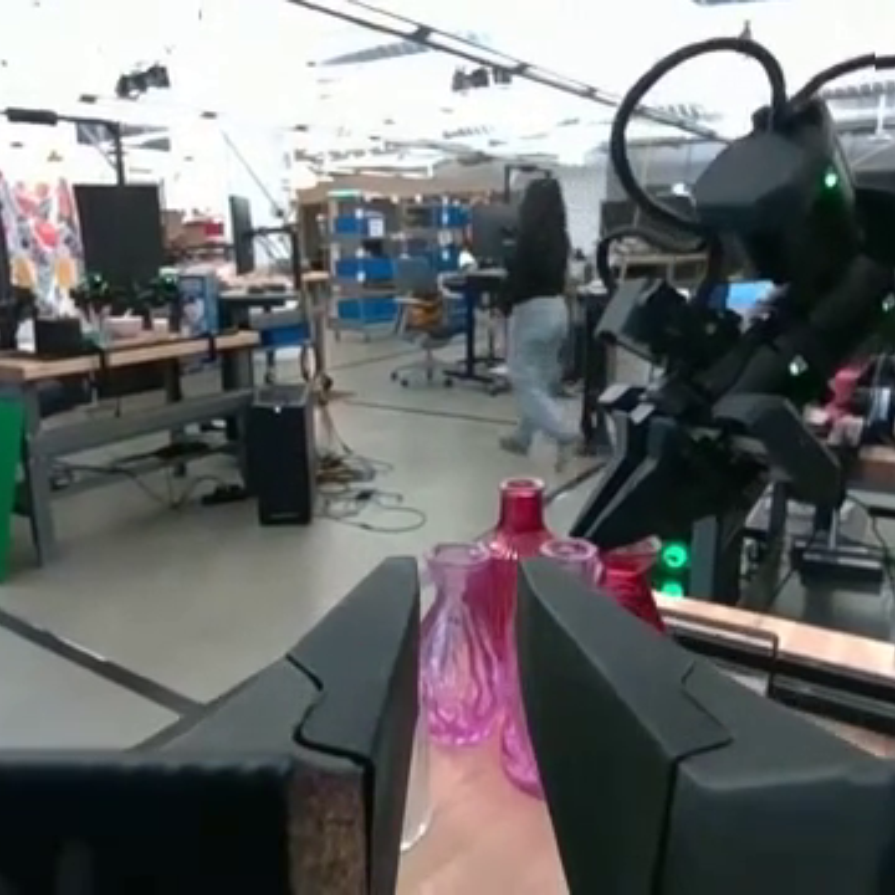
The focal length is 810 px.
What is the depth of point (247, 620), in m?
2.892
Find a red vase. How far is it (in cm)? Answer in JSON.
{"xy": [515, 538], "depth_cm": 50.7}
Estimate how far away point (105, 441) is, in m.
3.726
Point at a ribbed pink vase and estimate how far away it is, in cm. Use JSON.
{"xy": [461, 657], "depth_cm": 44.0}
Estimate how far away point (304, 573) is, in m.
3.309
